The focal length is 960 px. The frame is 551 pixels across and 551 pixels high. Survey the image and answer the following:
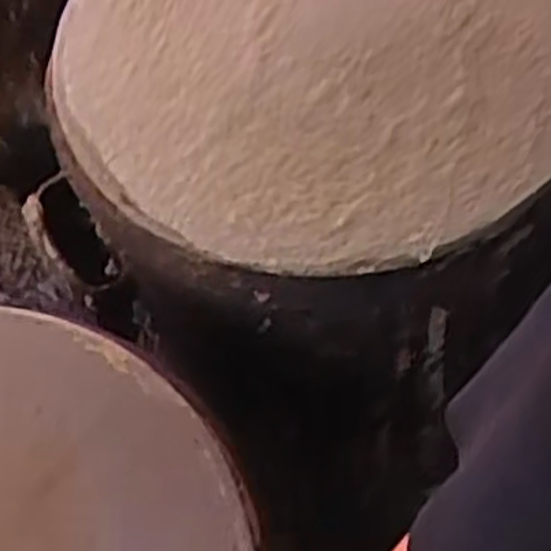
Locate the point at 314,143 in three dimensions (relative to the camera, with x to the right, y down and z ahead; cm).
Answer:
(2.6, -8.5, 63.0)

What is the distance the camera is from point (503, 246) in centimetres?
60.3

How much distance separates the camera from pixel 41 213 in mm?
755

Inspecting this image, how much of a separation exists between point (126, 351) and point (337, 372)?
17.3cm

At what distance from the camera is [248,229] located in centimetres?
60.7

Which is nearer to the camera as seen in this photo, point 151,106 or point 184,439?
point 184,439

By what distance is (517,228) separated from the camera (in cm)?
60.1

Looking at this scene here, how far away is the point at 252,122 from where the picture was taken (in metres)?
0.642

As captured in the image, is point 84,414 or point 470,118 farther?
point 470,118

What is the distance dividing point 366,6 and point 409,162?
12.6 centimetres

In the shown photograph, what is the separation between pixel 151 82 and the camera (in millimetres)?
658

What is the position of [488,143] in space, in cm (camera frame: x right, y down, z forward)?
(13.8, -8.5, 62.2)

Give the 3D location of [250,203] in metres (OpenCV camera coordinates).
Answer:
(-0.015, -0.044, 0.611)

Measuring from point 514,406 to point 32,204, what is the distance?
0.505 metres

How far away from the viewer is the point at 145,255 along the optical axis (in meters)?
0.648

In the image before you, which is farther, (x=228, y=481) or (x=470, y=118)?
(x=470, y=118)

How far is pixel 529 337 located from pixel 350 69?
0.350 metres

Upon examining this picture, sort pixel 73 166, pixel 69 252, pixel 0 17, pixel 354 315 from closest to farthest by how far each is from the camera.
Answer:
pixel 354 315 < pixel 73 166 < pixel 69 252 < pixel 0 17

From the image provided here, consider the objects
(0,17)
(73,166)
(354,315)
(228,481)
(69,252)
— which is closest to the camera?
(228,481)

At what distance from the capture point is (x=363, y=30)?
65.7 centimetres

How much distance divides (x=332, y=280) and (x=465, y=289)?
0.091 m

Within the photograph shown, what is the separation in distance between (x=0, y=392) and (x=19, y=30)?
2.097ft

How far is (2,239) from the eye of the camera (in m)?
1.194
